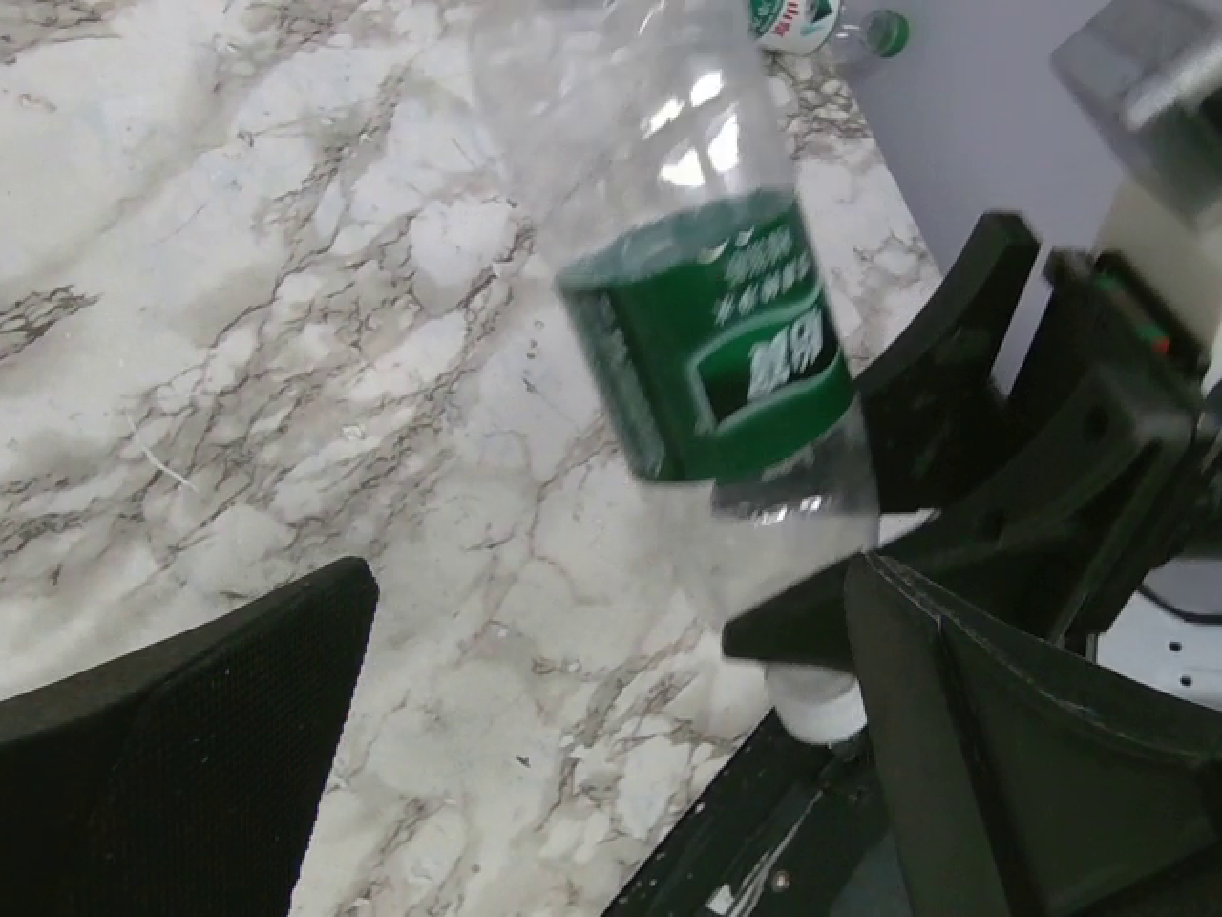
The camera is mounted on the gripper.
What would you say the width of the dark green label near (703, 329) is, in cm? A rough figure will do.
6 centimetres.
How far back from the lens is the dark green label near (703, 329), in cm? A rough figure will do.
19 centimetres.
